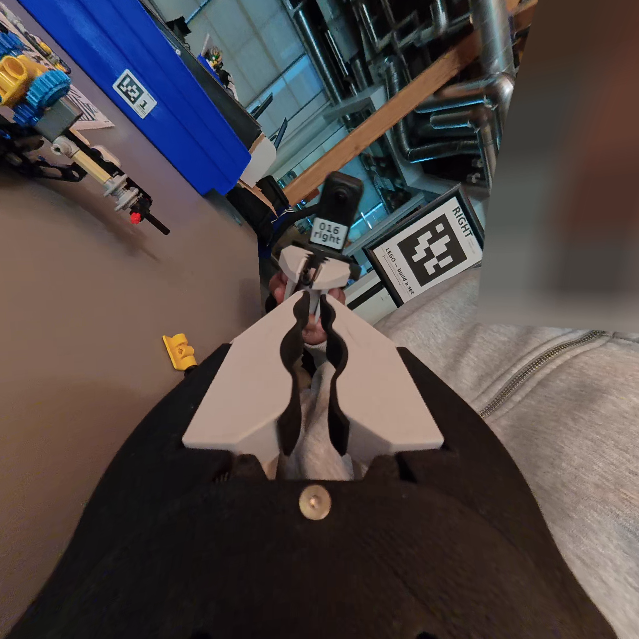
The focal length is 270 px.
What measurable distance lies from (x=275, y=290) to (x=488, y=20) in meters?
2.98

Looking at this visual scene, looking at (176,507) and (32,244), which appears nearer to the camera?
(176,507)

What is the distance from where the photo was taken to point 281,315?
0.11 meters

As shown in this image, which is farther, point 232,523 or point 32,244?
point 32,244

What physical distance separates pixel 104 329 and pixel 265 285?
2397 mm

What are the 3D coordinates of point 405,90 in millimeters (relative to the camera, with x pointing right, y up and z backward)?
(780, 2081, -2439)

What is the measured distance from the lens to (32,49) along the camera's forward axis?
0.25 meters

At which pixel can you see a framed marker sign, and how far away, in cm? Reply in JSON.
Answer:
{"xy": [432, 249], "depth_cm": 78.1}

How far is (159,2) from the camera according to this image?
14.296 feet

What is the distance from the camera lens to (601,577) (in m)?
0.12

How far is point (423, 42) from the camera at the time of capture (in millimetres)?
2442

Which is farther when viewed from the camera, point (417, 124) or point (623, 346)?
point (417, 124)

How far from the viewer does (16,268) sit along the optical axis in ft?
0.39

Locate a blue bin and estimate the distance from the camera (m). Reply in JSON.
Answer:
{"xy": [155, 86], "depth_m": 0.342}

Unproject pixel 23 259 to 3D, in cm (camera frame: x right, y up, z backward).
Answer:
(-13.7, 2.8, -12.4)

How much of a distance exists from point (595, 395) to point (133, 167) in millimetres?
448

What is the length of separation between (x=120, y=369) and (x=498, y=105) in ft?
9.45

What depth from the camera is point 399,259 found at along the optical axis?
0.79 metres

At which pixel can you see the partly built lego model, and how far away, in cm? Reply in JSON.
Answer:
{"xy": [69, 138], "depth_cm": 14.6}

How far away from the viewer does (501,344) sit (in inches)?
9.61
